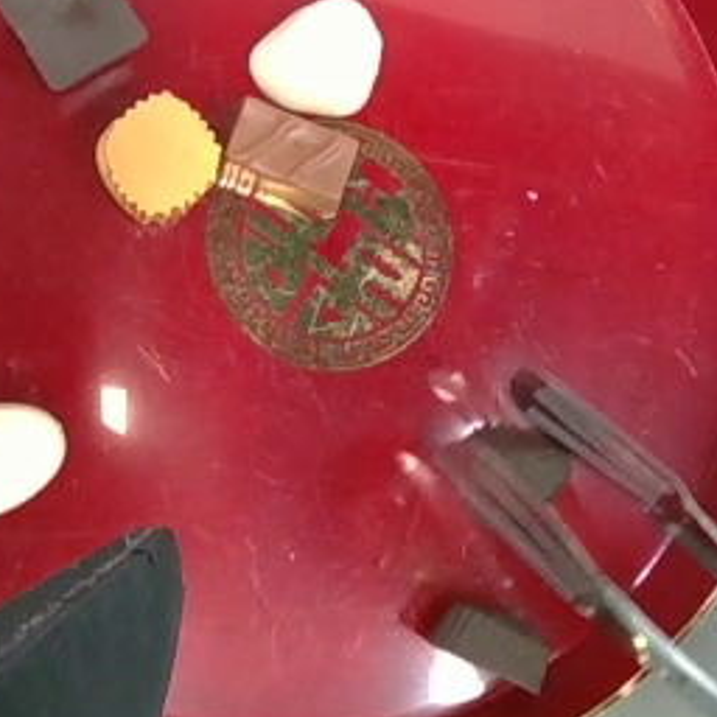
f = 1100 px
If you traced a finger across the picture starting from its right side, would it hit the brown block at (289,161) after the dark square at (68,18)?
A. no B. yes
A
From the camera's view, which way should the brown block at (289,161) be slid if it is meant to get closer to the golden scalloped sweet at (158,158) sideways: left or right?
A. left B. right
A
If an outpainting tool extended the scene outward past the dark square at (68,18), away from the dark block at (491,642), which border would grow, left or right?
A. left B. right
A
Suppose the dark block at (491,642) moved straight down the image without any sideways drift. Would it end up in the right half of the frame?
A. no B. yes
B
